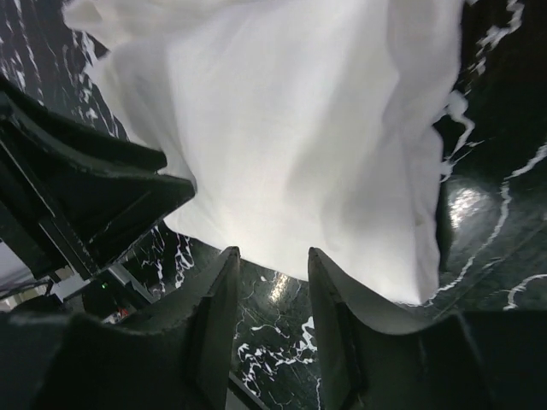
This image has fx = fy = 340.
**Question:** how far is the white cloth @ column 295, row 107 off the gripper centerline, left or right?
**Answer:** 0.4 inches to the right

